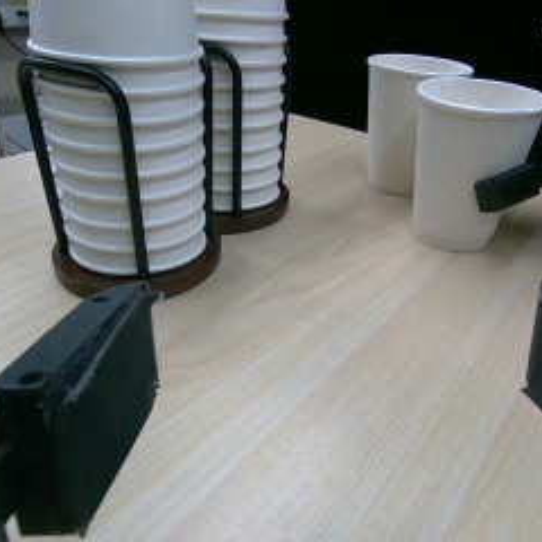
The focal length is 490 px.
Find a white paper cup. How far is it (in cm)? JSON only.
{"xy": [475, 159], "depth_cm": 32.3}
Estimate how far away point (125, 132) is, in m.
0.236
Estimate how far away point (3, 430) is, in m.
0.064
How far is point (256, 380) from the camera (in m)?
0.241
